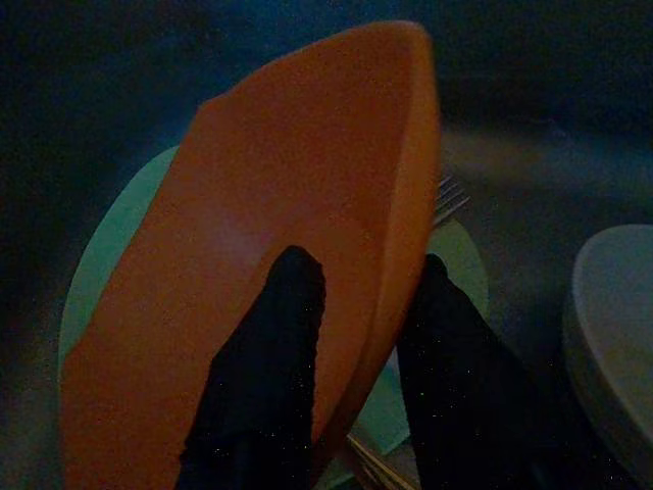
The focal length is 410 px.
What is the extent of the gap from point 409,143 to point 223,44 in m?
0.213

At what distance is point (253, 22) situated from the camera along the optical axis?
9.60 inches

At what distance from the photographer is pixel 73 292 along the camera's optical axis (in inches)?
9.04

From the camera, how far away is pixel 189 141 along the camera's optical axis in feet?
0.762

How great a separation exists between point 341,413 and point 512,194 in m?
0.222

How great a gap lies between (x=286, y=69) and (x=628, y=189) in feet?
0.723

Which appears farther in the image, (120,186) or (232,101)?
(120,186)

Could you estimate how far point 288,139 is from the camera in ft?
0.590

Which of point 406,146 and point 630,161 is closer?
point 406,146

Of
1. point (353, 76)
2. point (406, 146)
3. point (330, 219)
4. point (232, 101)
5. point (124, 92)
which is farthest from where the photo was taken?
point (124, 92)

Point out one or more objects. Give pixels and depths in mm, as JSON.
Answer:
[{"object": "fork", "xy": [445, 199], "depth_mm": 259}, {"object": "pale green plate", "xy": [107, 251], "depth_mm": 243}]

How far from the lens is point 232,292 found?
0.200m

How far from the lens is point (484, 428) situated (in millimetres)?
58

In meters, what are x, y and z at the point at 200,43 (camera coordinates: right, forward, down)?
(-0.077, 0.250, -0.120)

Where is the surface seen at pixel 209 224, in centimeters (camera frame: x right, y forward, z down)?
(-6.2, 21.8, -0.8)

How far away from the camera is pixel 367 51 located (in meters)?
0.128

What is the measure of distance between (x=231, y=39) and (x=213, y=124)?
70 millimetres

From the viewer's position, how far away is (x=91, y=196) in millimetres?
248
